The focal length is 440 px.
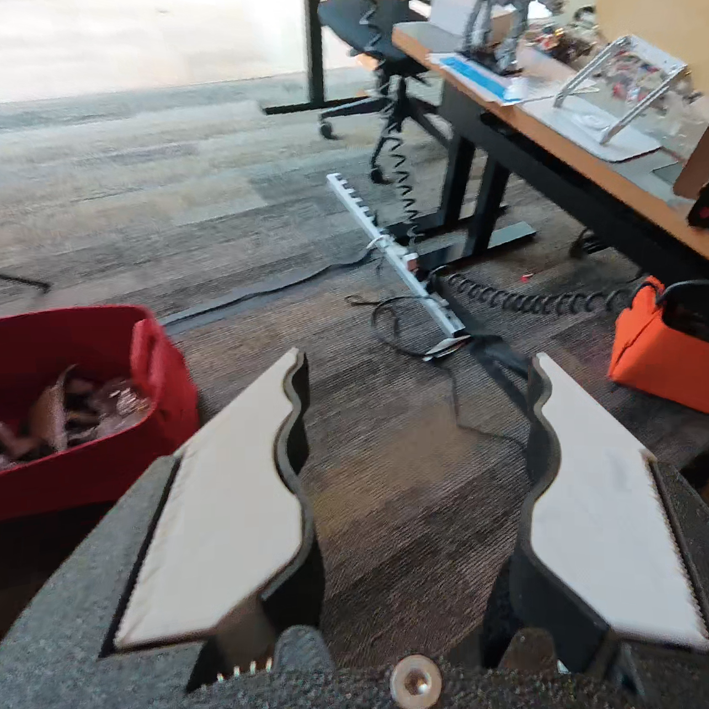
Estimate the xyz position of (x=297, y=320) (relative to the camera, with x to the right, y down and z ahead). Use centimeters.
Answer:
(-15.0, -9.1, 139.4)

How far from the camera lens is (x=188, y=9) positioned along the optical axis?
9.823ft

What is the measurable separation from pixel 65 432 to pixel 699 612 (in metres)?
1.171

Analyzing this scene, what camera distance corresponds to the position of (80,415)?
107.3 cm

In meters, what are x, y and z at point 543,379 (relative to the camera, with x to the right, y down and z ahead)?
(0.051, 0.007, 0.112)

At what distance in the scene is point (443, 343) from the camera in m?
1.310

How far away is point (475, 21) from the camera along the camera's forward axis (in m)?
0.939

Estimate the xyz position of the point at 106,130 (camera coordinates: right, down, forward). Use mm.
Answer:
(-931, -853, 2036)

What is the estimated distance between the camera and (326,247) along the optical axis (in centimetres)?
162.5

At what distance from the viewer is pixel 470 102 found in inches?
39.61

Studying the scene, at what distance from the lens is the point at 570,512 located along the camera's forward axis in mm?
71

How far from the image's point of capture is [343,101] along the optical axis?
91.82 inches

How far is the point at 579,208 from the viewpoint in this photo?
33.03 inches

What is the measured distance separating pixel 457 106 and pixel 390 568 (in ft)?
3.402

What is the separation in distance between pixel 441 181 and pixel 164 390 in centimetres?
151.3
